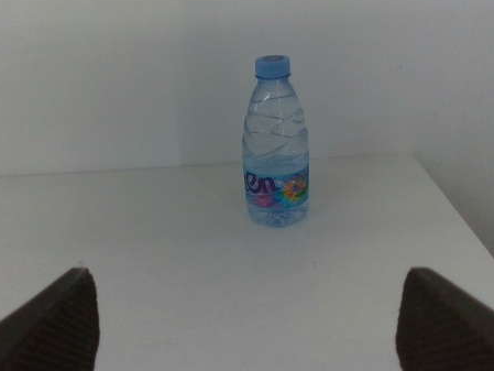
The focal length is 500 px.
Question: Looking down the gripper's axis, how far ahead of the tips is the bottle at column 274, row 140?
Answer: Approximately 13.7 in.

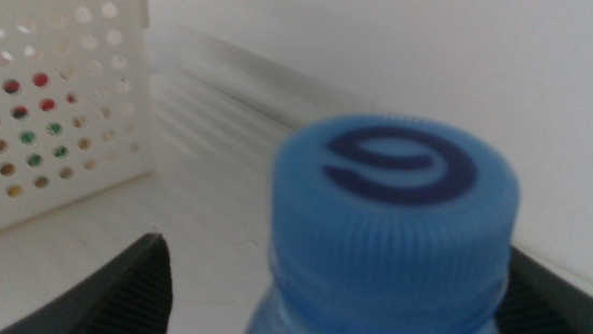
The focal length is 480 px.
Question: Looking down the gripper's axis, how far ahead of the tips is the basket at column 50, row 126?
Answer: Approximately 7.3 in.

